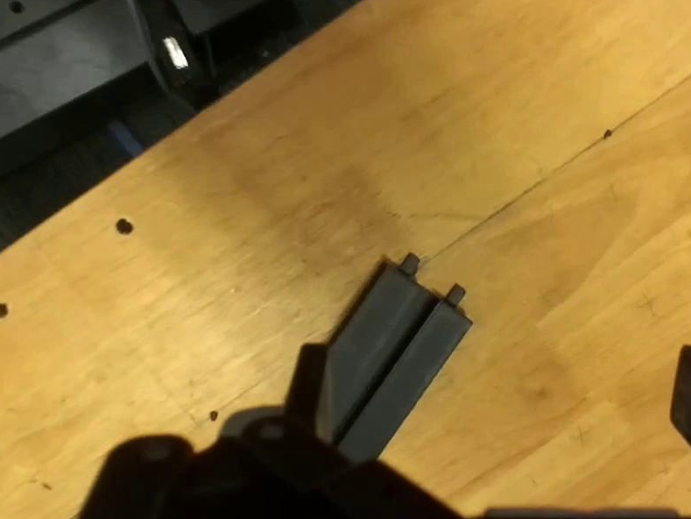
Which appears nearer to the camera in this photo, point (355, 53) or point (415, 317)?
point (355, 53)

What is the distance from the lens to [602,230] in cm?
39.2

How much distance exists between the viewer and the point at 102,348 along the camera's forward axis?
36.9 centimetres

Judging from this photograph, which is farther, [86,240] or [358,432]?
[358,432]

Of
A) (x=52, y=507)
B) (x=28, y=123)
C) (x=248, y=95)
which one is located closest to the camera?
(x=248, y=95)

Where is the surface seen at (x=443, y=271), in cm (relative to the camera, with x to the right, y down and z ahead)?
(5.9, 0.7, 38.4)

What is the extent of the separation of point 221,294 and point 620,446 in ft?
0.926

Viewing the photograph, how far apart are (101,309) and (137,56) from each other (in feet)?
0.540

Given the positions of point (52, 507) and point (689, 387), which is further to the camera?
point (52, 507)

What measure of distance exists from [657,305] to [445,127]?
0.183 m

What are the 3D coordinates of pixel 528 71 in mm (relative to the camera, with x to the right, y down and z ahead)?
(106, -109, 369)

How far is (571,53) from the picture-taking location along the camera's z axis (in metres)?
0.370

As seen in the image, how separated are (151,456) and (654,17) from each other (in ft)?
1.258

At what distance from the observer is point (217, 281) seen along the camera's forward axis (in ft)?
1.214

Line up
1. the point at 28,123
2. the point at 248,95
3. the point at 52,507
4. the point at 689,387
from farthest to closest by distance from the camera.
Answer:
the point at 28,123 → the point at 52,507 → the point at 248,95 → the point at 689,387

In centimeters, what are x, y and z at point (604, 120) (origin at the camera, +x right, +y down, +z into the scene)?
(15.6, -8.3, 38.0)

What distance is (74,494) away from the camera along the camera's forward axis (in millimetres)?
383

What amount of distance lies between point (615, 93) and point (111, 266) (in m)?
0.307

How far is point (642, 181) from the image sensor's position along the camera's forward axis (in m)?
0.389

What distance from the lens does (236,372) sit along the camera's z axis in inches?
14.98

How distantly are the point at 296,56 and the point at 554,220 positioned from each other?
18.0 centimetres

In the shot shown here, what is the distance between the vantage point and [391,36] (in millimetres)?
357

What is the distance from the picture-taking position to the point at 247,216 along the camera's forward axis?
36.6 cm
